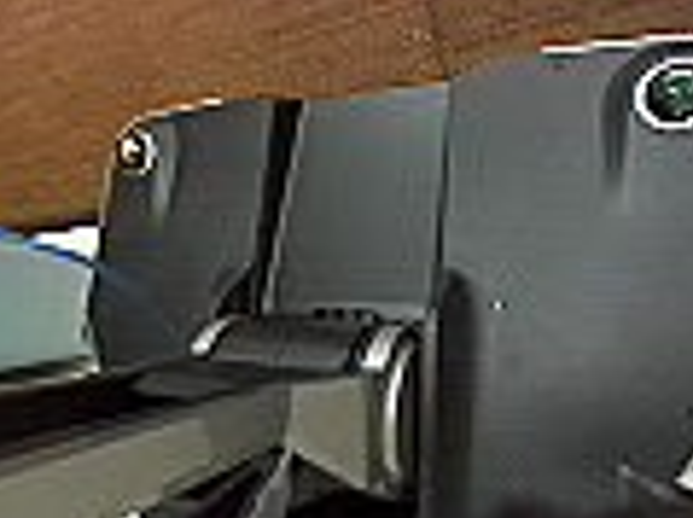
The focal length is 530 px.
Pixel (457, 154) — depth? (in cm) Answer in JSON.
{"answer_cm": 45.4}
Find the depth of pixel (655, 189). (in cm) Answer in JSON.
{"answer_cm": 38.7}
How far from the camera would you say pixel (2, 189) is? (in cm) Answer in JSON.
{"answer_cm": 116.0}
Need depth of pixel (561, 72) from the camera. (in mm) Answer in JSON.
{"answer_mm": 425}
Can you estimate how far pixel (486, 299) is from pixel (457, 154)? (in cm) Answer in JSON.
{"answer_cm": 13.0}
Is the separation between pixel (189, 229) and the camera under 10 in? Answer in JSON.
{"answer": false}
